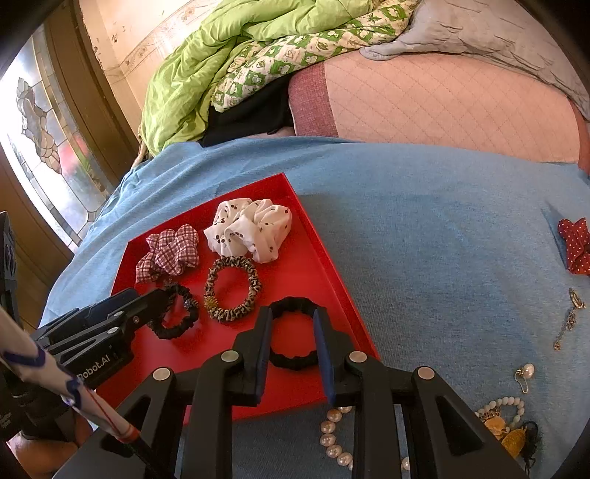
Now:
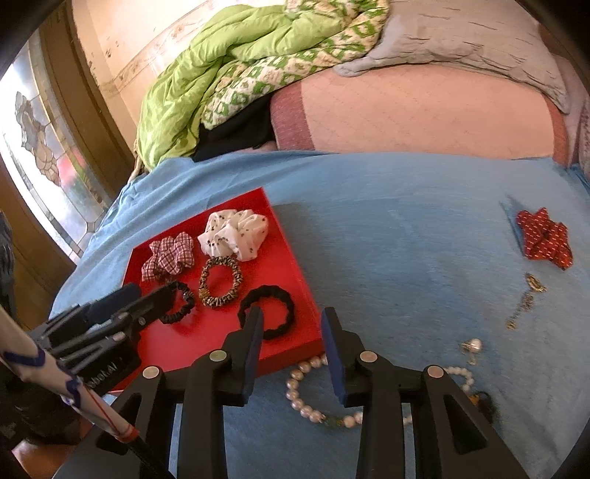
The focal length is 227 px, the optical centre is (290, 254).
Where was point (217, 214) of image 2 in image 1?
[228, 204]
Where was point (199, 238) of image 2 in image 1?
[206, 232]
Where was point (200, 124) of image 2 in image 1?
[210, 107]
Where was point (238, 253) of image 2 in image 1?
[255, 253]
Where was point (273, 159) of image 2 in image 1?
[292, 145]
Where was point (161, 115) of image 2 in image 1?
[167, 96]
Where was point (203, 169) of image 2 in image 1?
[212, 154]
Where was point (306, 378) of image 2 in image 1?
[345, 419]
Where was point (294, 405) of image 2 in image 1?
[330, 453]
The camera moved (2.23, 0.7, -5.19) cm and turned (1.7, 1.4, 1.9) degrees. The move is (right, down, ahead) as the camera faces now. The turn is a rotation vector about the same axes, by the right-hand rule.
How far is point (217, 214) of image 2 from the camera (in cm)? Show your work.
Same point in image 1: (228, 204)
Lens distortion: small
With the camera's turn undone = (228, 204) rotated by (-1.7, -1.4, -1.9) degrees = (221, 213)
Disparity in x = 221 - 217 = 4 px, too small to triangulate
Depth ≈ 28.9 cm
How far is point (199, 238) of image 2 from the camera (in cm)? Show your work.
Same point in image 1: (206, 232)
Lens distortion: too large to triangulate
Depth ≈ 26.7 cm
